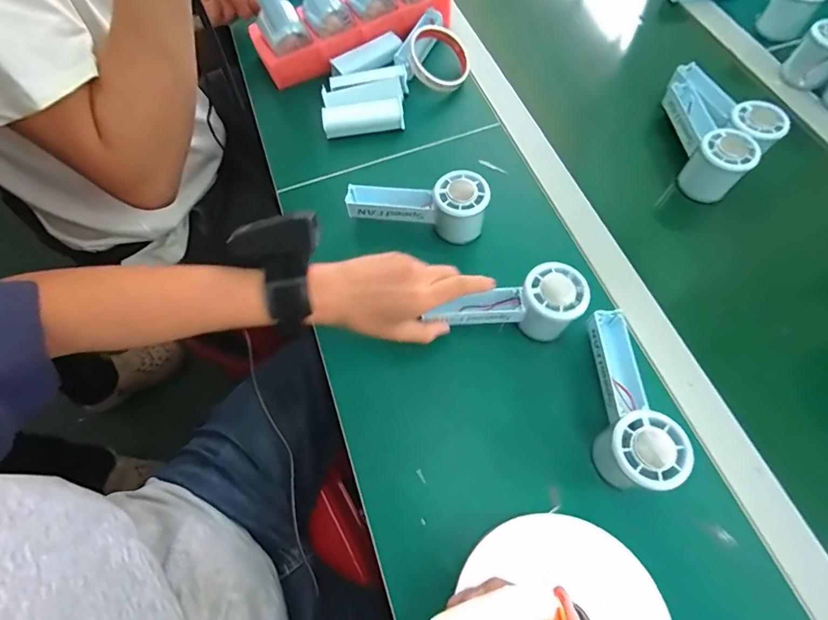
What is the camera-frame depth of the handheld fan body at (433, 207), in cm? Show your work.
Opposite edges: (348, 186), (484, 220)
Real size across the view ≈ 15.4 cm
Size in pixels = √((484 − 348)² + (220 − 186)²) = 140 px
Focal length ≈ 430 px
Depth = focal length × real size ÷ size in pixels = 430 × 15.4 ÷ 140 = 47.3 cm
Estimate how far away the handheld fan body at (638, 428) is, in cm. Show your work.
Opposite edges: (617, 310), (624, 490)
Real size across the view ≈ 15.5 cm
Size in pixels = √((624 − 617)² + (490 − 310)²) = 180 px
Depth = focal length × real size ÷ size in pixels = 430 × 15.5 ÷ 180 = 37.0 cm
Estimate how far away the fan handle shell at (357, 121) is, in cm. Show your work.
Opposite edges: (322, 123), (403, 113)
Real size across the view ≈ 10.5 cm
Size in pixels = √((403 − 322)² + (123 − 113)²) = 82 px
Depth = focal length × real size ÷ size in pixels = 430 × 10.5 ÷ 82 = 55.1 cm
